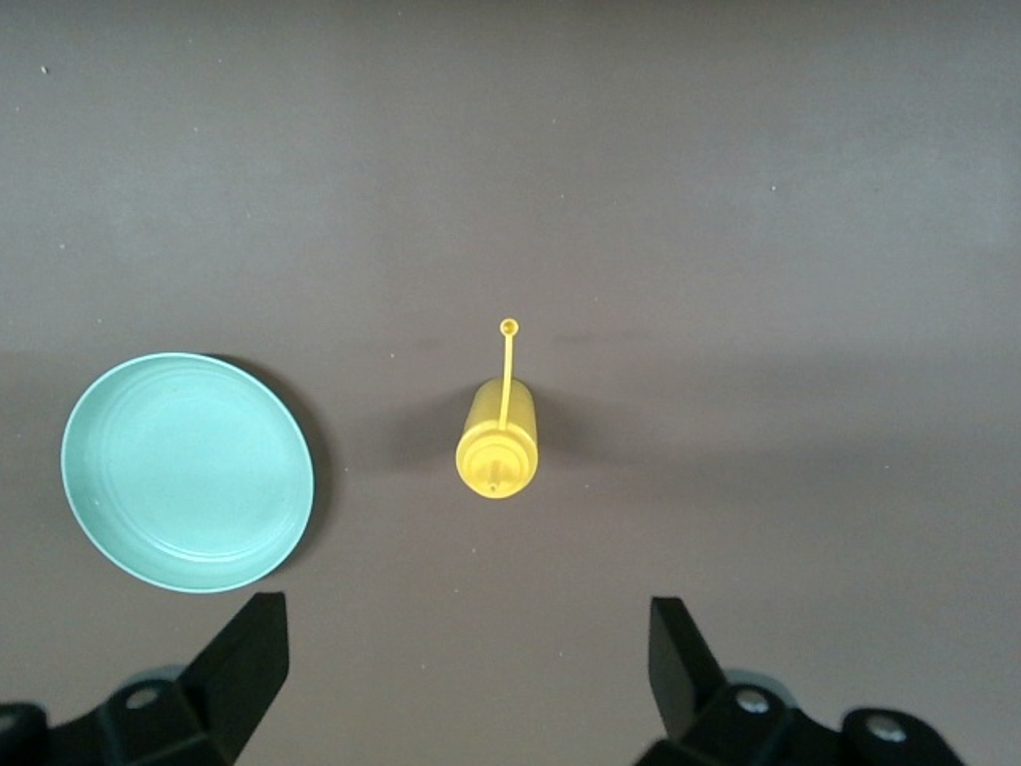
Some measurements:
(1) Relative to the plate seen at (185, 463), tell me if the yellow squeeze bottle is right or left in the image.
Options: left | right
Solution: right
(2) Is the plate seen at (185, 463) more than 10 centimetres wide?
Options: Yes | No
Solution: Yes
